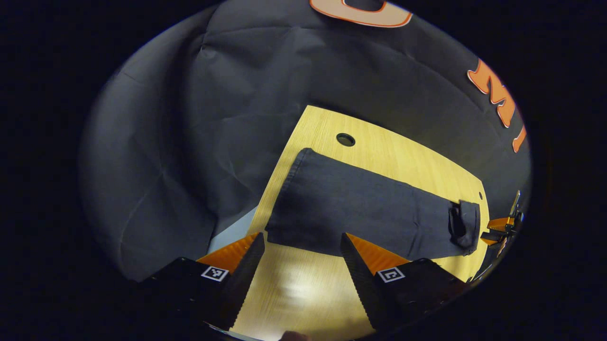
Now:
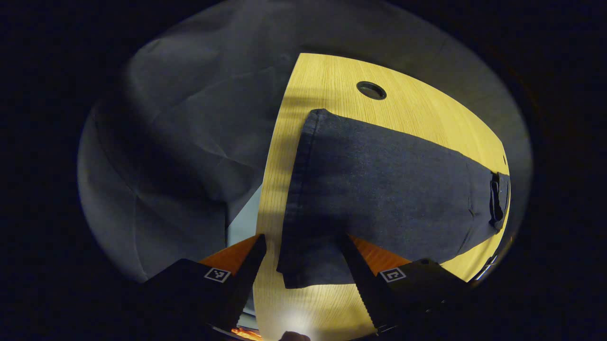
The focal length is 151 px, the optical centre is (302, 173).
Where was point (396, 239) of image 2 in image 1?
hidden
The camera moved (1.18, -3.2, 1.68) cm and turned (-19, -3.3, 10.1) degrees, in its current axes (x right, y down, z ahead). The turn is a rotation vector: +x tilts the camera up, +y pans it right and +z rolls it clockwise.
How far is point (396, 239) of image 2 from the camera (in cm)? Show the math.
Same point in image 1: hidden, so can't triangulate
Depth by eye ≈ 15.5 cm
